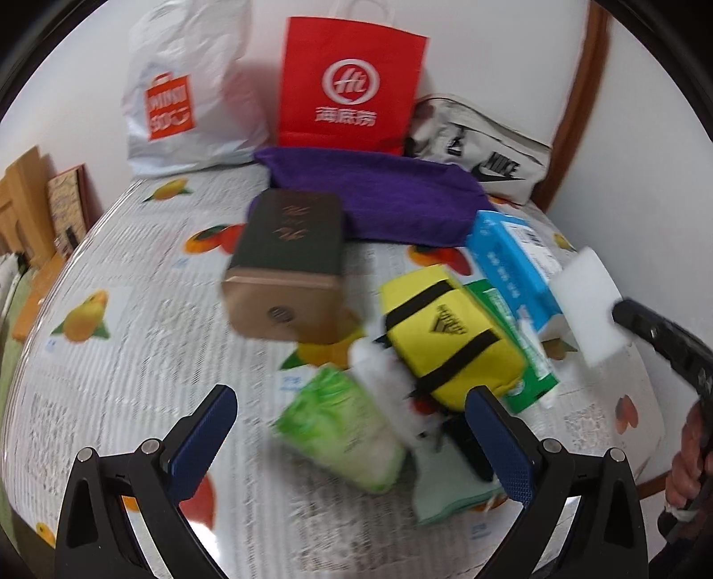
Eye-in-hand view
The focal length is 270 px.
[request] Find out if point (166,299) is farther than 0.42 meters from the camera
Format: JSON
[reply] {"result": false}
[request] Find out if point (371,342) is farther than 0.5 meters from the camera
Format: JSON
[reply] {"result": false}
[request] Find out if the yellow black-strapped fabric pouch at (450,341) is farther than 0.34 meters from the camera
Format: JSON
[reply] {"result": false}
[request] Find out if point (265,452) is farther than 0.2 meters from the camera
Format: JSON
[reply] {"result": false}
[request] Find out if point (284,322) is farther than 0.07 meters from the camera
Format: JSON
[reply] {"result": true}
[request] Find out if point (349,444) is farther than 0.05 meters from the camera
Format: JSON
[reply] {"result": true}
